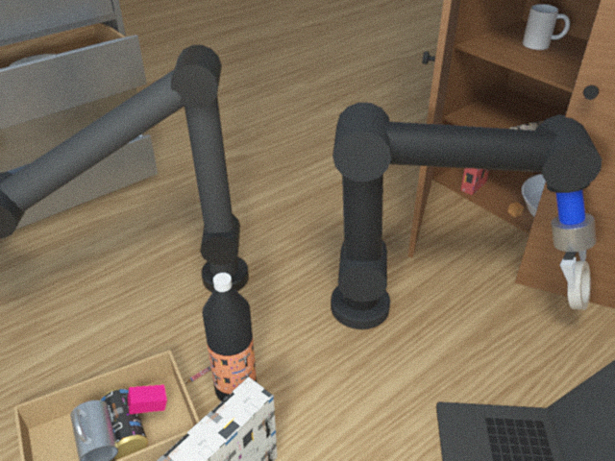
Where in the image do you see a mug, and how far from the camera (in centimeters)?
(93,431), 102.0 centimeters

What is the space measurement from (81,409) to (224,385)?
0.262 m

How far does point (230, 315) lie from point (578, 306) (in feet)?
2.436

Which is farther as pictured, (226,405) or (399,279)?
(399,279)

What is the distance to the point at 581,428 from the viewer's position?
1073 mm

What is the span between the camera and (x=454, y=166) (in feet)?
3.711

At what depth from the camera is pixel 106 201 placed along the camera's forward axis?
68.37 inches

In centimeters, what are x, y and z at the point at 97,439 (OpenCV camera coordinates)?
(-36.1, 35.9, 101.2)

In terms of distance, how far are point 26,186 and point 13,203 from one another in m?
0.038

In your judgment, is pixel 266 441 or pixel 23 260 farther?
pixel 23 260

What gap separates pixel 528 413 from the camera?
1162 millimetres

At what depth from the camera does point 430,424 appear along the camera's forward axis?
3.794ft

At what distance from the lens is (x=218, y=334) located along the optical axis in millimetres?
1058

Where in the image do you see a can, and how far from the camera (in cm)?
(125, 424), 108.1 cm

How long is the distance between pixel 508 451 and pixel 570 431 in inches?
4.71

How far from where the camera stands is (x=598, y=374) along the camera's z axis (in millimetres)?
1092

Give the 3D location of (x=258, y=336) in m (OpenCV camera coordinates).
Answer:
(-0.110, 0.240, 1.332)

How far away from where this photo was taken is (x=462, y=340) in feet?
4.340

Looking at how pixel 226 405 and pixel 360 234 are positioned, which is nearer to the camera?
pixel 226 405
